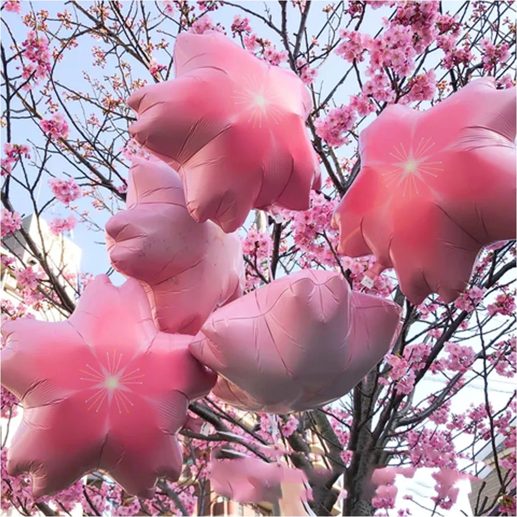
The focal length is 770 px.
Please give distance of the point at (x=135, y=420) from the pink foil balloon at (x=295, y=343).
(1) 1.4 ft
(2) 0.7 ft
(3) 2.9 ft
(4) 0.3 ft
1
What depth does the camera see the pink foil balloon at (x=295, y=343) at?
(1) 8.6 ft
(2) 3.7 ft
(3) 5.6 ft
3
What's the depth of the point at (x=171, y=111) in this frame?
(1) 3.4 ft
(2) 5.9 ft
2
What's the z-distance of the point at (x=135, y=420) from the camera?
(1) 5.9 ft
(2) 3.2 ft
1
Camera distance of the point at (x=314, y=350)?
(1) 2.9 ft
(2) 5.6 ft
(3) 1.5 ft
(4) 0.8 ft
2
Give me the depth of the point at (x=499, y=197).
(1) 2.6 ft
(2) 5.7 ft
2
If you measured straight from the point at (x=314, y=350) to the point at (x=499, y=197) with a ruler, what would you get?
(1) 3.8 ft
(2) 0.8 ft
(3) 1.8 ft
3
